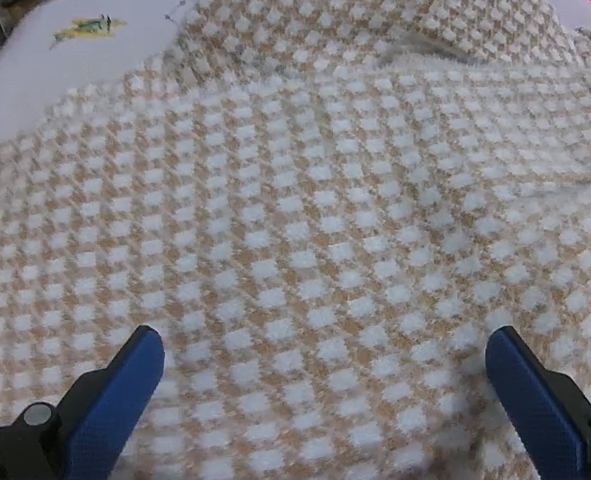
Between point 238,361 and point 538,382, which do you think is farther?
point 238,361

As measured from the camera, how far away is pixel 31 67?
23.5 centimetres

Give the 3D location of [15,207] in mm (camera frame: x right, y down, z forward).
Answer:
(-128, -13, 150)

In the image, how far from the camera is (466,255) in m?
0.135

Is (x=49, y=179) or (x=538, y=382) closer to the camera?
(x=538, y=382)

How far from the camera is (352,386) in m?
0.115

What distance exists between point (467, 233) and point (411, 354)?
0.051 m

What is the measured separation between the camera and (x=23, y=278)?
0.436 ft

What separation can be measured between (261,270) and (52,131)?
0.127 meters

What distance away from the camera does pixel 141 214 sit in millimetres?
150

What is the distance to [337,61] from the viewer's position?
0.194 meters

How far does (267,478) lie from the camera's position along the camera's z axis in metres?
0.101

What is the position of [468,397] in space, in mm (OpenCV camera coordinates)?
(53, 49, 109)

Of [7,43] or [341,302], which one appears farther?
[7,43]

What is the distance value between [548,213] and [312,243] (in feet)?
0.311

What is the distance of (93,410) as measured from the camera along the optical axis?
73 mm

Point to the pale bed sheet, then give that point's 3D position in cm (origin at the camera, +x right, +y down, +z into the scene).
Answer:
(15, 59), at (-23.5, -14.4, 24.7)

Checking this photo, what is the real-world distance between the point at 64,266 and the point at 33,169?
0.056m
